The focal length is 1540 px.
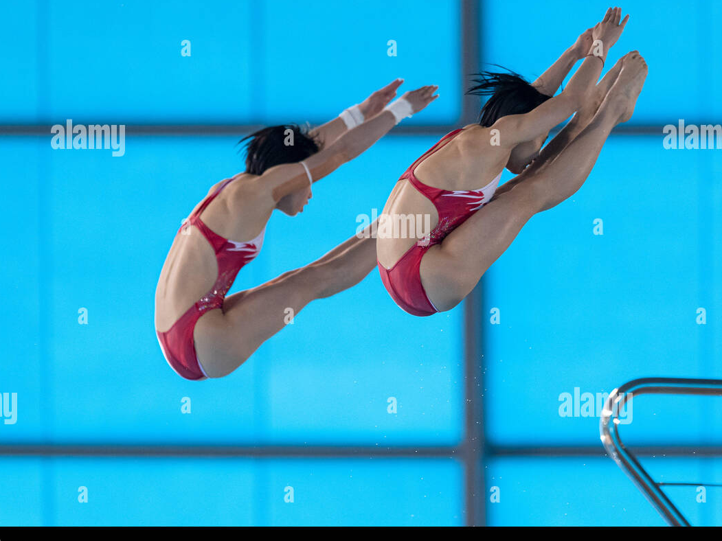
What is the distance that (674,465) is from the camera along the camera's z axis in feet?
25.6

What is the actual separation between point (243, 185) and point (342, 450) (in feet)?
8.18

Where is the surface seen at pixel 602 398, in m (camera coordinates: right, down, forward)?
(1.22, 0.65, 7.77)

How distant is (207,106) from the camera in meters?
7.81

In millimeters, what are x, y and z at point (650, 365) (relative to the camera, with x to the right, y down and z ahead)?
(1461, 481, 7776)

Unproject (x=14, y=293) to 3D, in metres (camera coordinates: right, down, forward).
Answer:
(-1.78, 0.12, 7.97)

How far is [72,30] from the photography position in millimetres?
7812

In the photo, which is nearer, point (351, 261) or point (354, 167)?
point (351, 261)

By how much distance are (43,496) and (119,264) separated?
4.19 feet

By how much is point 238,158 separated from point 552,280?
5.57 feet

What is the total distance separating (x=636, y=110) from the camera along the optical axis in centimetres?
772

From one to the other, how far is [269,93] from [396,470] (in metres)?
2.03

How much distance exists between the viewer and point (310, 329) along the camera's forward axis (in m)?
7.83

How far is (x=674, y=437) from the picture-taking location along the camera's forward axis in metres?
7.82

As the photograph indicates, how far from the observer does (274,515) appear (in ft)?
26.2

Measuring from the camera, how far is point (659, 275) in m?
7.78

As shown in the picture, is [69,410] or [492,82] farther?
[69,410]

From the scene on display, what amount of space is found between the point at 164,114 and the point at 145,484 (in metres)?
1.90

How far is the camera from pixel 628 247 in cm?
777

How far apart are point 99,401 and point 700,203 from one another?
323cm

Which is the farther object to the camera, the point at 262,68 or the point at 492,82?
the point at 262,68
